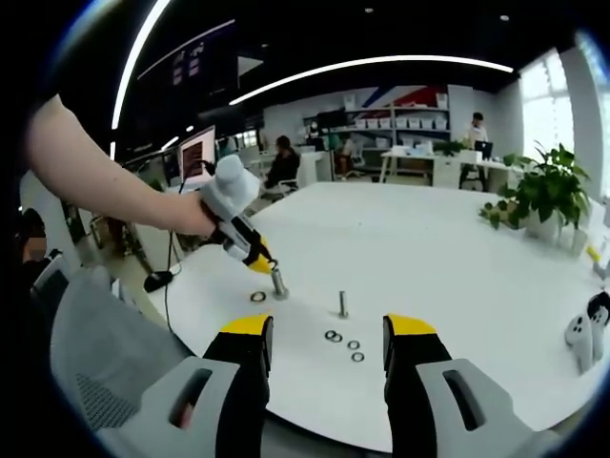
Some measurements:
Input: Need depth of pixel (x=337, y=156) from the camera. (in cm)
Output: Roughly 431.9 cm from the viewpoint.
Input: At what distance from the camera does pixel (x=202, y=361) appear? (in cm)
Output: Around 5.4 cm.
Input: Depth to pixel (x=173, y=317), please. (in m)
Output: Somewhere near 0.333 m.
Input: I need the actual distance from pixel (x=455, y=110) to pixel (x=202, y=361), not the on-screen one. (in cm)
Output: About 570.8 cm apart.
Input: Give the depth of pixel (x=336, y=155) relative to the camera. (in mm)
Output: Depth: 4311 mm.
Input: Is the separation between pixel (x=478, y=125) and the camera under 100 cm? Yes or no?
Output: no
